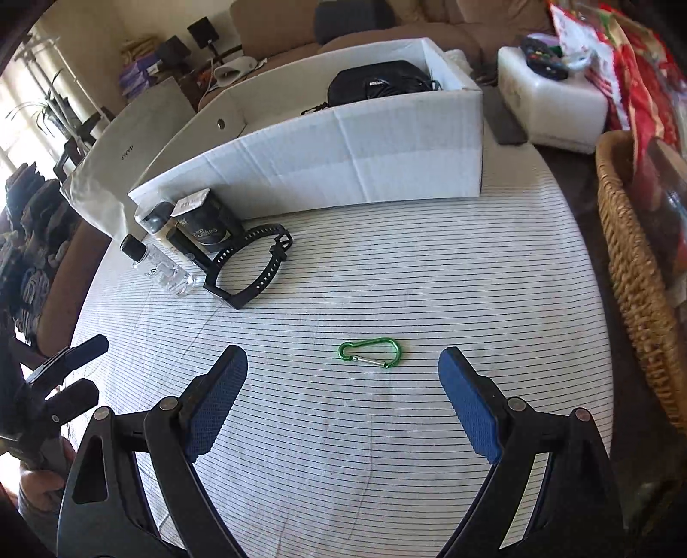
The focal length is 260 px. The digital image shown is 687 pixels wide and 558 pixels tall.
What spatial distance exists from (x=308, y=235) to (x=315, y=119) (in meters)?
0.117

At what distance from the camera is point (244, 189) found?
0.791 feet

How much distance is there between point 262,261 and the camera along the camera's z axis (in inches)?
10.27

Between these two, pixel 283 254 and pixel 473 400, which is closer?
pixel 473 400

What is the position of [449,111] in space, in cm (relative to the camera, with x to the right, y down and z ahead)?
(7.5, -11.4, 14.7)

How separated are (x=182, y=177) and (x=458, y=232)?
27.3cm

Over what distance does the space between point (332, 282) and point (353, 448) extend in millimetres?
133

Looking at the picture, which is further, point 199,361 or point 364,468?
point 199,361

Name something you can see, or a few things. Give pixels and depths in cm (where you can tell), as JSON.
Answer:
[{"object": "wicker basket", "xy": [634, 279]}, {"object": "green carabiner", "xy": [369, 354], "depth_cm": 18.4}, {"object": "white cardboard box", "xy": [344, 158], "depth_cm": 19.9}, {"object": "dark box", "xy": [205, 226], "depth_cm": 25.0}, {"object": "black smartwatch", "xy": [249, 268], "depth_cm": 26.1}, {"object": "white container", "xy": [554, 103]}]

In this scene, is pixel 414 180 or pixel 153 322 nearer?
pixel 414 180

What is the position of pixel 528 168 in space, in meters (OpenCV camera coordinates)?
(0.207, -0.120, 0.221)

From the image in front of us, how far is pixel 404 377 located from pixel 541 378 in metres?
0.100

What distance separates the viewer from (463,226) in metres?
0.212

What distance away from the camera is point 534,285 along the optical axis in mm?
166

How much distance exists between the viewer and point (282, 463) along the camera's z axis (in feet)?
0.516

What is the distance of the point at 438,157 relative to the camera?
0.183 meters

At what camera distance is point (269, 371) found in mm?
199

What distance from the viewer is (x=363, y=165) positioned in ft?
0.668
